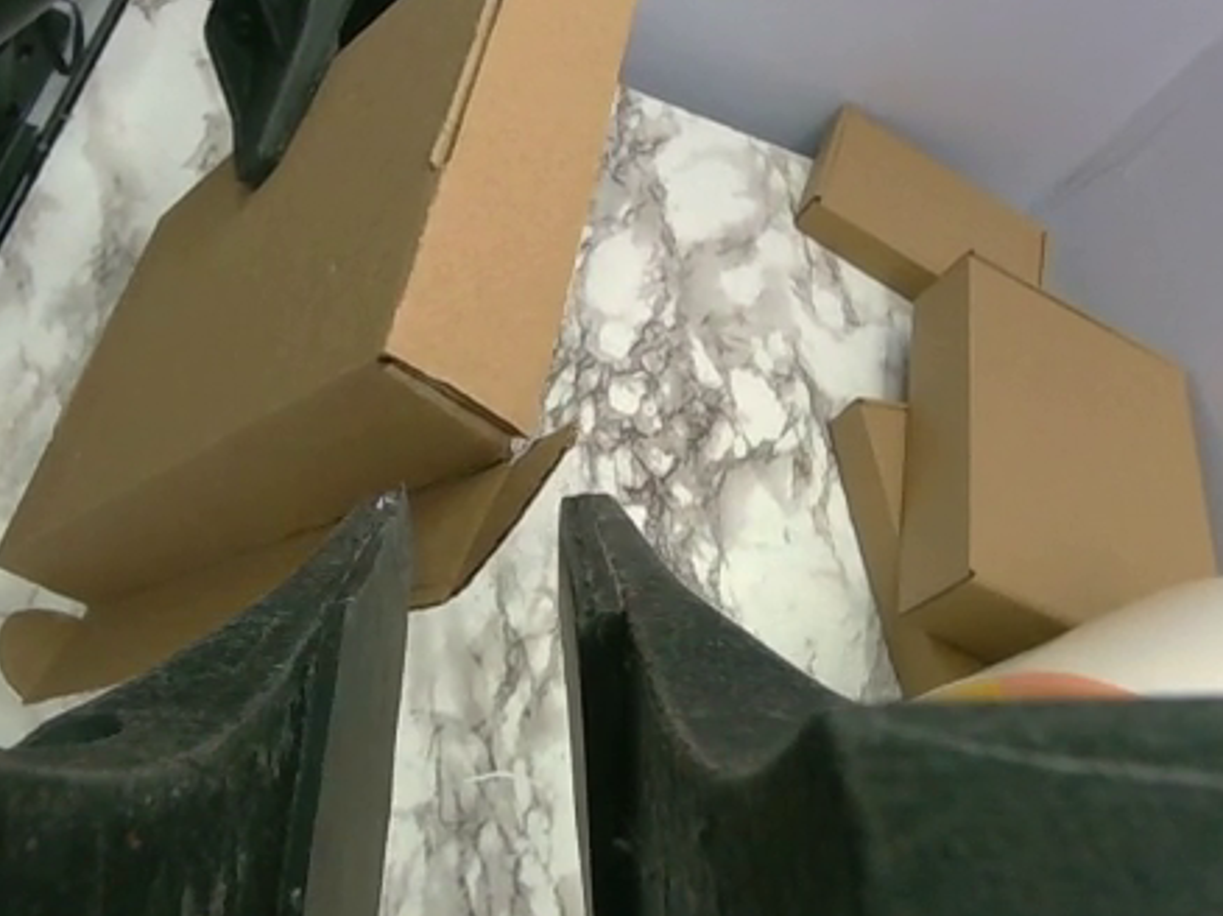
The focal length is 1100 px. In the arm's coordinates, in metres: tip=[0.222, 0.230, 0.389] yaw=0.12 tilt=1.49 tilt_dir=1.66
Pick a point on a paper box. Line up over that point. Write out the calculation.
Paper box: at (328, 342)
Going straight down, the gripper lands at: (431, 579)
Error right in the image: about -0.019 m
Error up in the image: about 0.044 m
Image right, in the arm's axes = (cos(yaw), sin(yaw)) = (cos(0.12), sin(0.12)) = (0.993, 0.120)
Image up, in the arm's axes = (-sin(yaw), cos(yaw)) = (-0.120, 0.993)
Move = error right * image right + error up * image up = -0.019 * (0.993, 0.120) + 0.044 * (-0.120, 0.993) = (-0.024, 0.041) m
New position = tip + move = (0.222, 0.230) + (-0.024, 0.041) = (0.198, 0.271) m
Length of the move = sqrt((-0.024)^2 + 0.041^2) = 0.048 m
Lined up before moving (within 0.02 m)? 0.048 >= 0.02, so no
